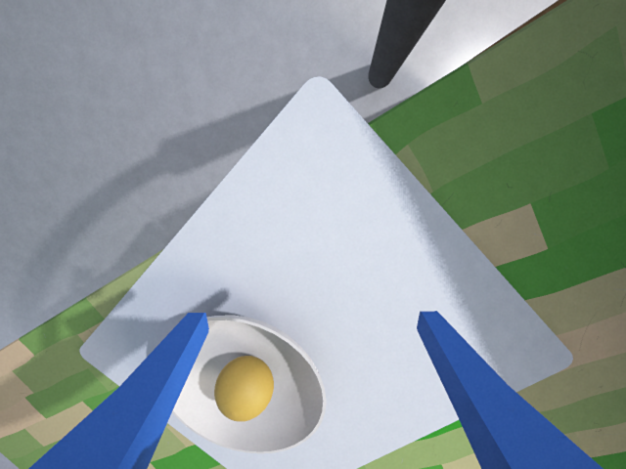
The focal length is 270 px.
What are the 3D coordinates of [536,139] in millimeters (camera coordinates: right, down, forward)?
(162, -69, 199)

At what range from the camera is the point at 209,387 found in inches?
12.20

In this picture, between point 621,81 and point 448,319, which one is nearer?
point 621,81

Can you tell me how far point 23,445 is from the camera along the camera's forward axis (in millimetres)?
423

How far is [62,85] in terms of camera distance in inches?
46.33

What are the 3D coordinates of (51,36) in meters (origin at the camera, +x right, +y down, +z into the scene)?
(-1.067, -0.808, 1.117)

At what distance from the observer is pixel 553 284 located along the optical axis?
23.2 centimetres

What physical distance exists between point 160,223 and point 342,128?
1358 mm

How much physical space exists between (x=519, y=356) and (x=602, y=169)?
0.172 meters

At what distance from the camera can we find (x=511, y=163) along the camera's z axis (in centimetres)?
20.6

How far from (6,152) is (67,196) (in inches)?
13.18

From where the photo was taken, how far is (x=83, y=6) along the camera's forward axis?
3.491 ft

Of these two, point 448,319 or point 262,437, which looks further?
point 262,437

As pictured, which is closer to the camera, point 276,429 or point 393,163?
point 393,163

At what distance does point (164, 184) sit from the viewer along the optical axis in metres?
1.264

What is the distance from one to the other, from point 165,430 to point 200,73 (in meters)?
1.182

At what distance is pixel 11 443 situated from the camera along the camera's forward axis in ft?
1.399
